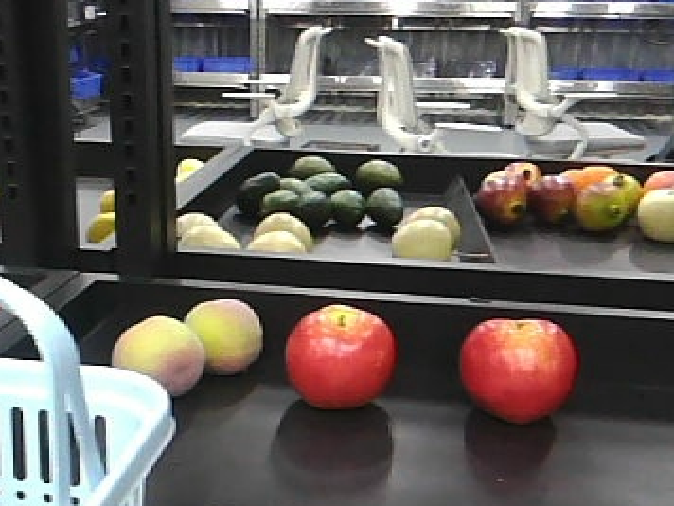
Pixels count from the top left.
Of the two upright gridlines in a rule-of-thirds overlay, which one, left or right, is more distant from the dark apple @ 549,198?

left

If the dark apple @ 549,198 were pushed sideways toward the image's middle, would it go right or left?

left

